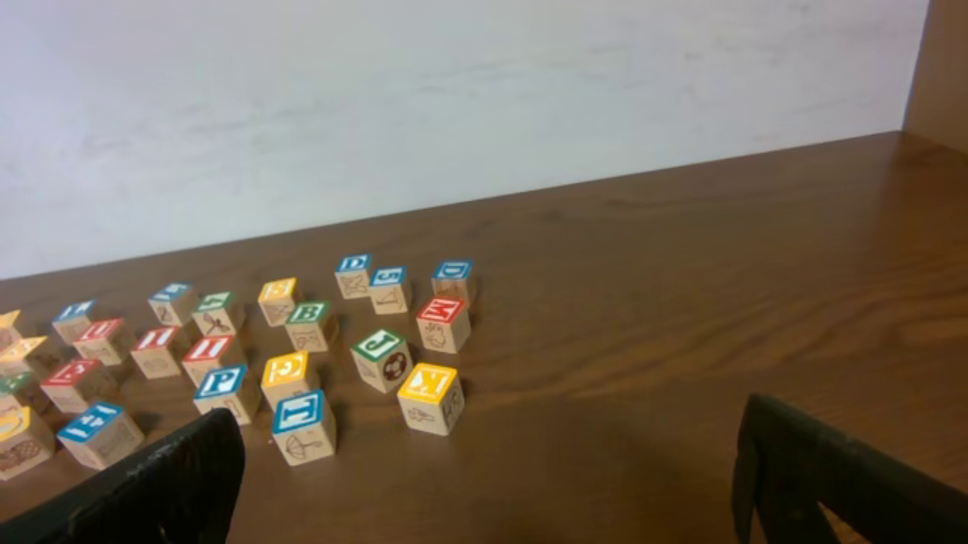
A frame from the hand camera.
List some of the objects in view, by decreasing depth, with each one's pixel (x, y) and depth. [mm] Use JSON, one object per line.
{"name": "wooden alphabet block", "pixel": [174, 304], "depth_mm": 458}
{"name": "wooden alphabet block", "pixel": [351, 274], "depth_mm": 449}
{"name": "wooden alphabet block", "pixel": [217, 313], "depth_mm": 429}
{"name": "wooden alphabet block", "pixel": [277, 299], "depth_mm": 429}
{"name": "wooden alphabet block", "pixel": [38, 355], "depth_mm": 420}
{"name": "wooden alphabet block", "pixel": [109, 342], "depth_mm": 419}
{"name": "wooden alphabet block", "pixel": [389, 289], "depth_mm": 419}
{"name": "wooden alphabet block", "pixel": [158, 354], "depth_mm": 391}
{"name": "wooden alphabet block", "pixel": [312, 327], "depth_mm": 389}
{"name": "wooden alphabet block", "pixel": [209, 354], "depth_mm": 370}
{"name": "wooden alphabet block", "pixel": [79, 383], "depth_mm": 370}
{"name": "wooden alphabet block", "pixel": [443, 324], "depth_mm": 362}
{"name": "wooden alphabet block", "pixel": [383, 360], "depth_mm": 338}
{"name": "wooden alphabet block", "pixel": [289, 375], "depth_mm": 335}
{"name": "wooden alphabet block", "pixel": [232, 389], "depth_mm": 331}
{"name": "wooden alphabet block", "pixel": [100, 437], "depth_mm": 316}
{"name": "wooden alphabet block", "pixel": [431, 398], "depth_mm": 297}
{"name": "wooden alphabet block", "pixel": [304, 425], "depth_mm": 293}

